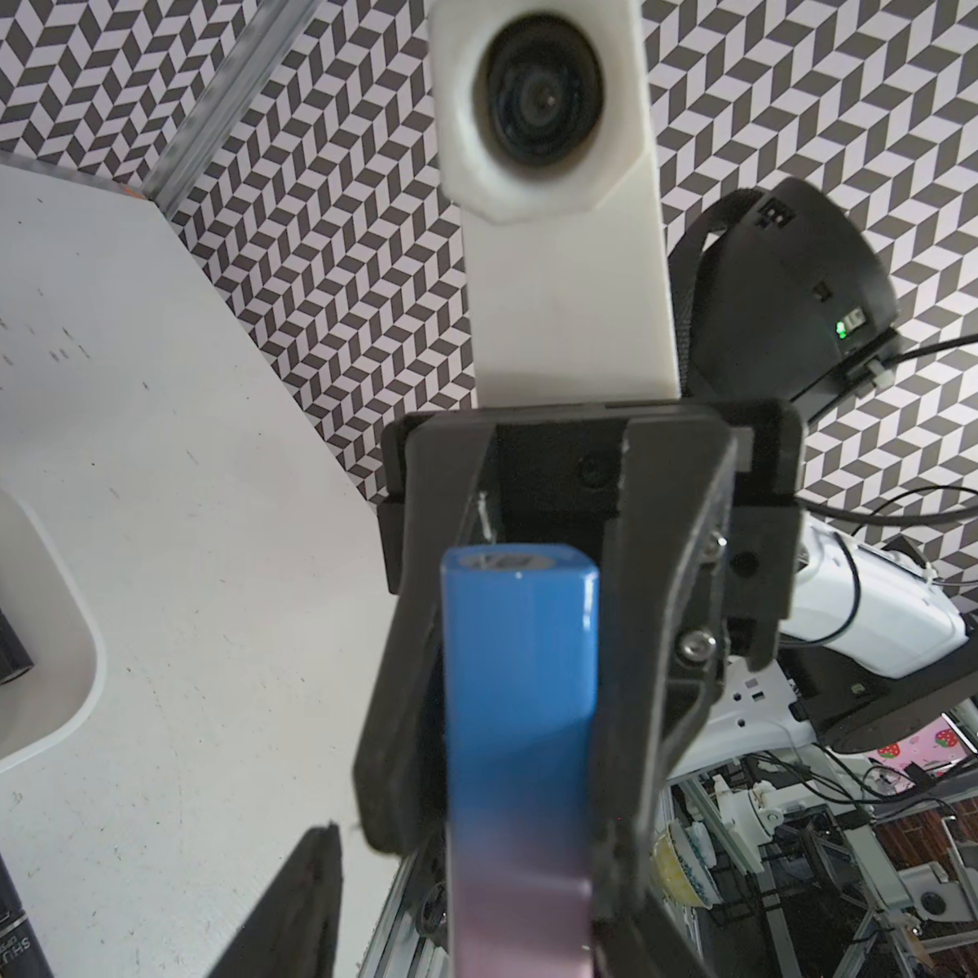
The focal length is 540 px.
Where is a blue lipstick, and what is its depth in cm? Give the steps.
Position in the image: (518, 677)
Edge pixels: (447, 760), (588, 760)
Apparent size = 588 - 447 = 141 px
Actual size: about 2.1 cm
Depth = focal length * actual size / apparent size = 540 * 2.1 / 141 = 8.0 cm
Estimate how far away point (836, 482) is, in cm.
62.6
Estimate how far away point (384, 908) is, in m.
0.448
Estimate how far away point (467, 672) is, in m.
0.083
